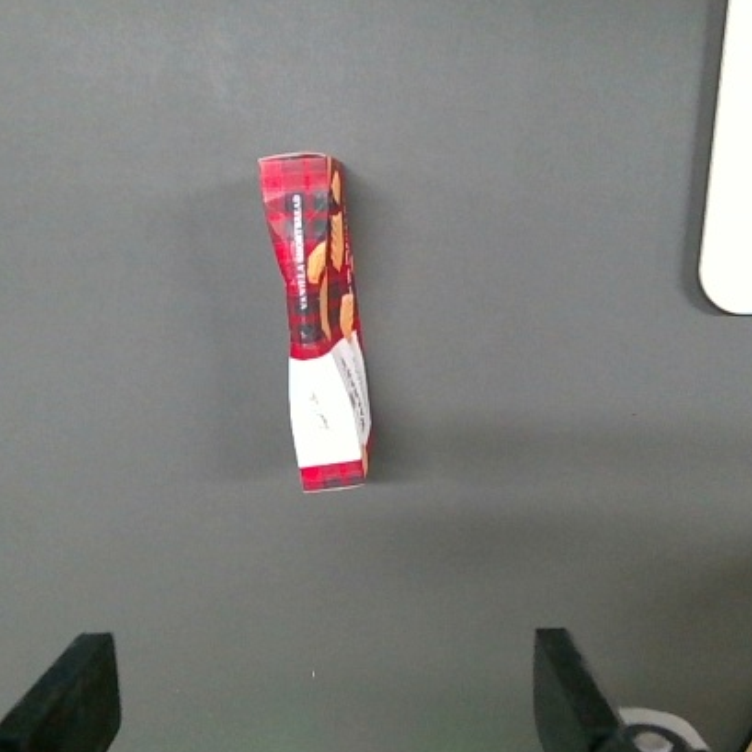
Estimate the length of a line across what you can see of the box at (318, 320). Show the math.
Actual span ≈ 20.8 cm
Edge pixels: (298, 154), (338, 486)
Span in the image = √((338 - 298)² + (486 - 154)²) = 334 px
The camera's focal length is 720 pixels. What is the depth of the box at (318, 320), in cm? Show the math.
Distance = focal length · actual span / span in the image = 720 · 20.8 / 334 = 44.8 cm
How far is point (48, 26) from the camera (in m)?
0.492
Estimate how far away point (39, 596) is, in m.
0.600
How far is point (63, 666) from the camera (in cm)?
13.2
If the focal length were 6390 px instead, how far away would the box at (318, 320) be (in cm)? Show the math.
Distance = focal length · actual span / span in the image = 6390 · 20.8 / 334 = 397.9 cm
